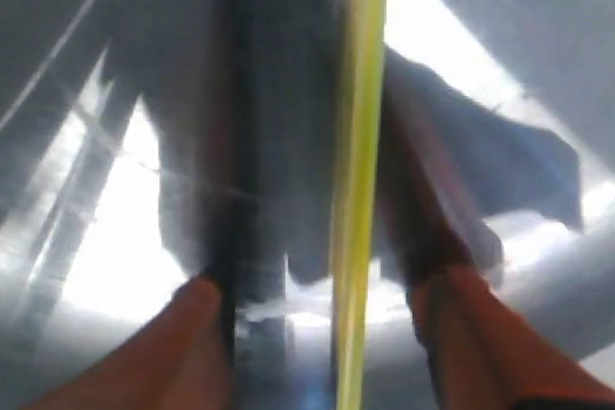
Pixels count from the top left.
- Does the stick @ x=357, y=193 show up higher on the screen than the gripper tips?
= Yep
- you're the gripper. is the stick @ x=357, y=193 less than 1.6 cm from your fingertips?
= Nope
